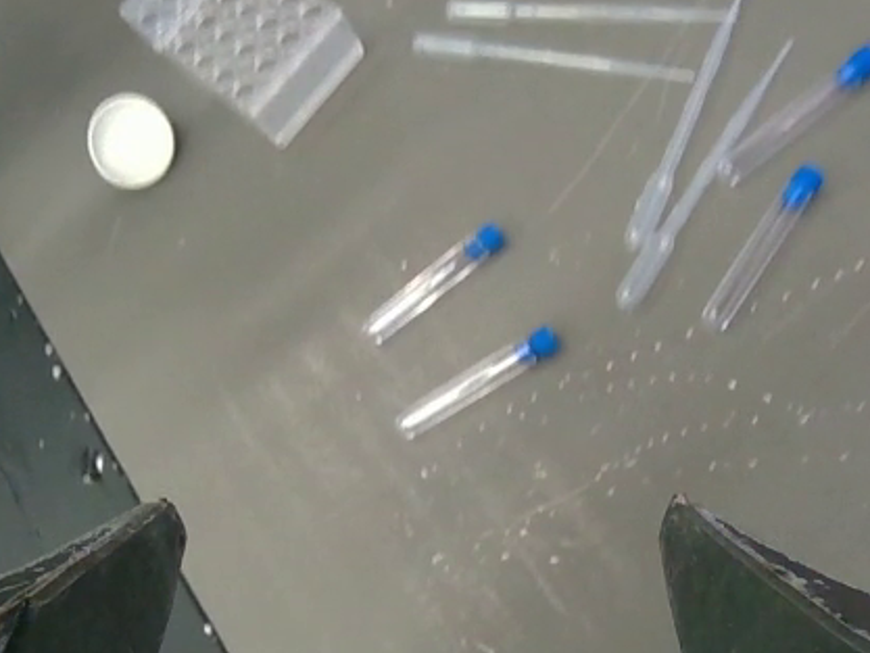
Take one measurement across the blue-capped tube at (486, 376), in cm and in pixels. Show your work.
True size ≈ 8.9 cm
Edge pixels: (400, 427), (556, 335)
Apparent size = √((556 - 400)² + (427 - 335)²) = 181 px
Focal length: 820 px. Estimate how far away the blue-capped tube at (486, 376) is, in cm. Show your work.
Depth = focal length × true size / apparent size = 820 × 8.9 / 181 = 40.3 cm
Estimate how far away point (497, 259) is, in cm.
41.6
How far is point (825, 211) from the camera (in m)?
0.373
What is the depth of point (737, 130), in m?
0.393
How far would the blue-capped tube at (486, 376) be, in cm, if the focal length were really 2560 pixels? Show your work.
Depth = focal length × true size / apparent size = 2560 × 8.9 / 181 = 125.9 cm
